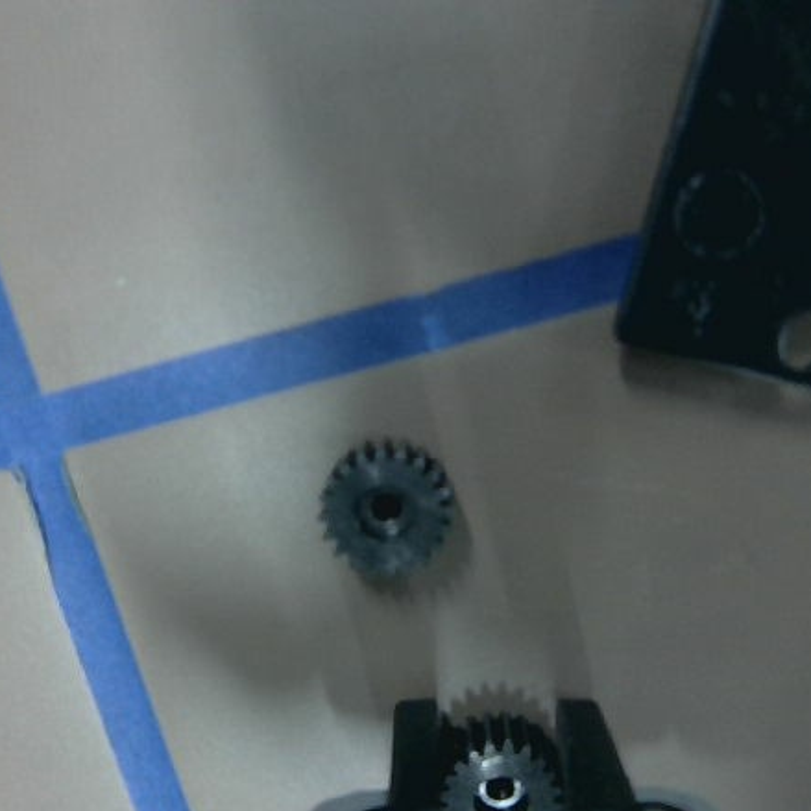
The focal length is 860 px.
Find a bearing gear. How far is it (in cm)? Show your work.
Location: (385, 497)
Opposite edges: (347, 556), (428, 452)
Span in the image = sqrt((428 - 347)^2 + (556 - 452)^2) = 132 px
Actual span ≈ 2.1 cm
Distance from the camera = focal length * actual span / span in the image = 860 * 2.1 / 132 = 13.7 cm
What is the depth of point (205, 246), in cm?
14.0
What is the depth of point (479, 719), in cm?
15.0
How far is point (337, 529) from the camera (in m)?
0.139
